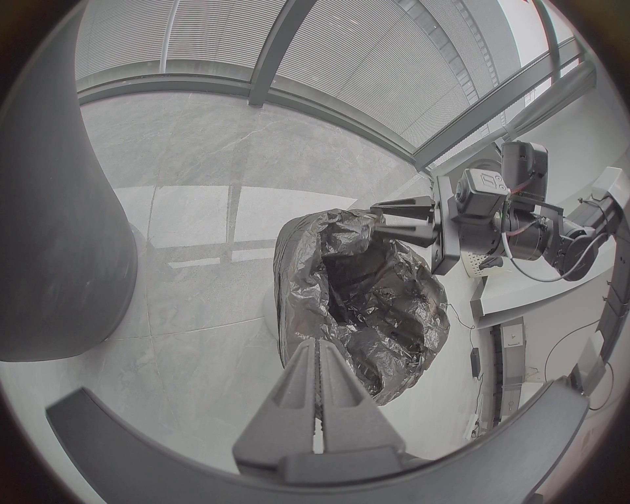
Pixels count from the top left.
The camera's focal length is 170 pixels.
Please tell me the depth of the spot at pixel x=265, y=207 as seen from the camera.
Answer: ~0.444 meters
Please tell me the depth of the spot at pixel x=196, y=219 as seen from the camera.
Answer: ~0.341 meters
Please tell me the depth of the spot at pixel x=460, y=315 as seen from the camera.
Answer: ~0.846 meters
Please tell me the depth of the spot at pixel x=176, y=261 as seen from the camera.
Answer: ~0.294 meters
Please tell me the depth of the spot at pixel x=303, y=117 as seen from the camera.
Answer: ~0.739 meters
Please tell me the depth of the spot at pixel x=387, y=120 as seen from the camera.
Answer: ~0.973 meters
